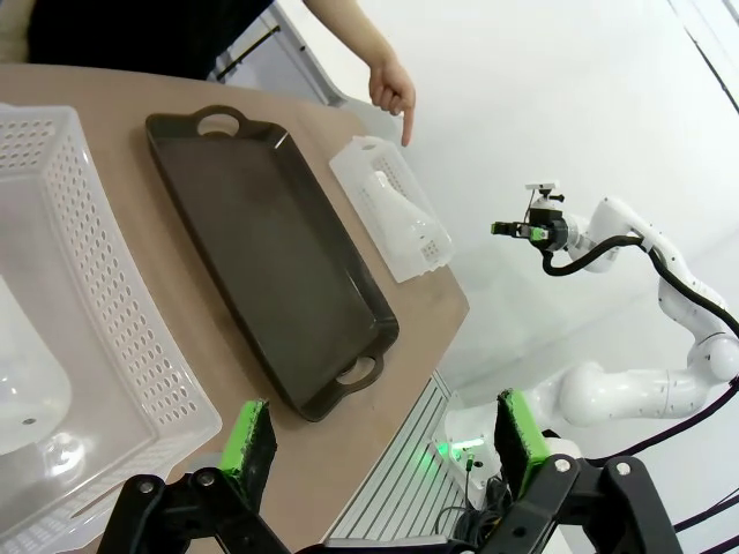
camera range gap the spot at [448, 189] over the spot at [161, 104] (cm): 118
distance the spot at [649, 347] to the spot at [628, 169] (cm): 76
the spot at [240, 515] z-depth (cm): 8
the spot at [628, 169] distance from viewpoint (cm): 136
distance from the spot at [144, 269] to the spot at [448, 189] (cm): 143
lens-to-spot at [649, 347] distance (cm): 150
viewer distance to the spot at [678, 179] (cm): 128
